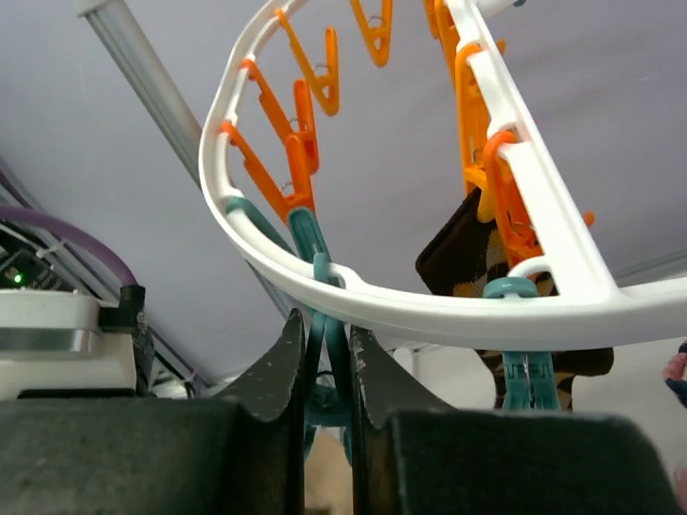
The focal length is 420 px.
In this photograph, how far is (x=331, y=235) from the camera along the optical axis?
0.60 metres

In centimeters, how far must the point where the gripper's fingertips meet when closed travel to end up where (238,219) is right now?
5.1

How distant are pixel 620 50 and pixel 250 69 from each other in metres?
0.45

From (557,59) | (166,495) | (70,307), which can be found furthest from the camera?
(557,59)

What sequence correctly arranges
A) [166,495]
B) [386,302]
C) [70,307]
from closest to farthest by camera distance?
[166,495] < [386,302] < [70,307]

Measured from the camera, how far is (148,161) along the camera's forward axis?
52.9cm

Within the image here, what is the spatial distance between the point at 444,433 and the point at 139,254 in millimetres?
658

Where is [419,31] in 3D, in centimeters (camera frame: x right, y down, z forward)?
(8.2, -24.7, 44.9)

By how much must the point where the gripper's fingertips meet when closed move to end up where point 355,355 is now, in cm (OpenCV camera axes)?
(0.7, 0.3, -4.7)

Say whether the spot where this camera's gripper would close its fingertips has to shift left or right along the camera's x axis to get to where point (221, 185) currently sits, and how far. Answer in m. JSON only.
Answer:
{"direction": "left", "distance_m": 0.045}

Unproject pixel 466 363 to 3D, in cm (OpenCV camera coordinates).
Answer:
(17.4, 14.5, 59.4)

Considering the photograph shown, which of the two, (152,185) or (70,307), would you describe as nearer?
(70,307)

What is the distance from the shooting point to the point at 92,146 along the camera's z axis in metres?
0.52

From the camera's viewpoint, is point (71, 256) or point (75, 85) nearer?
point (75, 85)

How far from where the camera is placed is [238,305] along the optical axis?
681 mm

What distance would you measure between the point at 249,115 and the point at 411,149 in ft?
0.67

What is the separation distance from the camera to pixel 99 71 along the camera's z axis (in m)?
0.47

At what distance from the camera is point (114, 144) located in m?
0.51

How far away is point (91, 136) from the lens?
0.51 metres

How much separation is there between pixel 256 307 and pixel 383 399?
630 millimetres

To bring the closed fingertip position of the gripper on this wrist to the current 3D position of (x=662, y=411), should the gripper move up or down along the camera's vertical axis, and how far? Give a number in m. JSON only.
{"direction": "down", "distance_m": 0.143}

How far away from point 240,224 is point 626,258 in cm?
67.1

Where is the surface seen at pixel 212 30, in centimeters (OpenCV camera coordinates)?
(-14.3, -25.0, 45.2)

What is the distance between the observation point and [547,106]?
1.649ft

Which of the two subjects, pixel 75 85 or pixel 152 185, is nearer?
pixel 75 85

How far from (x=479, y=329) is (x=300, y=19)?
1.431 ft

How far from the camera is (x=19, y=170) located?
0.53 m
